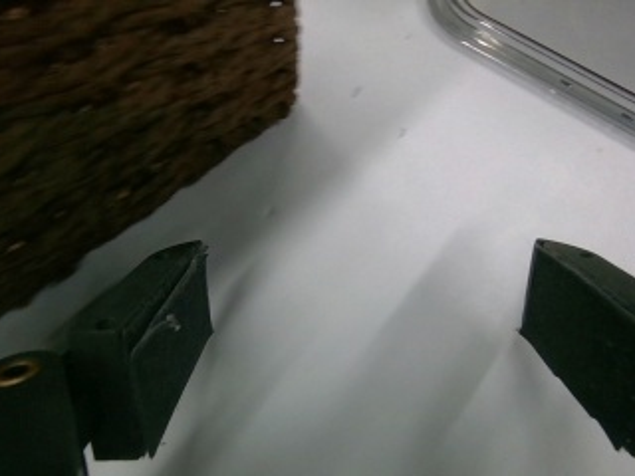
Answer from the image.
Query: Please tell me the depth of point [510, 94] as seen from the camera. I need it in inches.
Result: 5.8 inches.
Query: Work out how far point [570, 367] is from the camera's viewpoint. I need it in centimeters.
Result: 7.5 centimeters.
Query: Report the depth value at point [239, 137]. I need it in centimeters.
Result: 12.5 centimeters.
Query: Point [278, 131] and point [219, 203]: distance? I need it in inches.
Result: 1.2 inches.
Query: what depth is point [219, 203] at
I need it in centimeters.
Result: 12.5 centimeters.
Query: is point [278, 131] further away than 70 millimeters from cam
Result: Yes.
